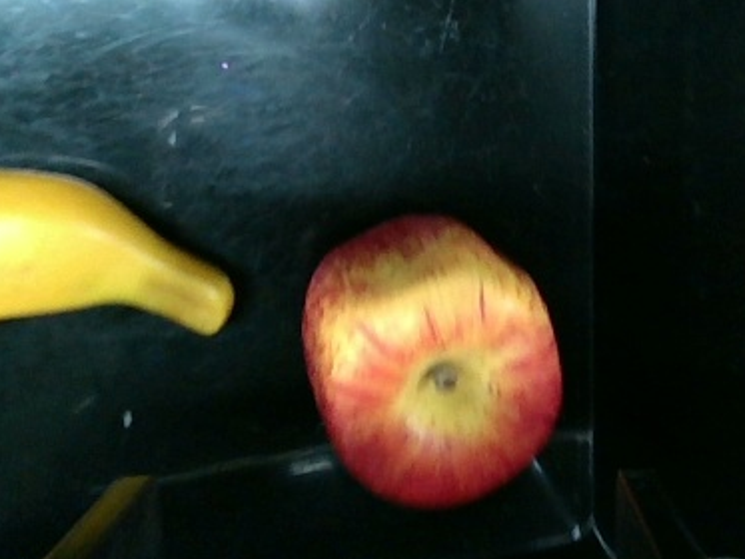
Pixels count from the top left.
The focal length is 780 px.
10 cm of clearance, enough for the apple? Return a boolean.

True

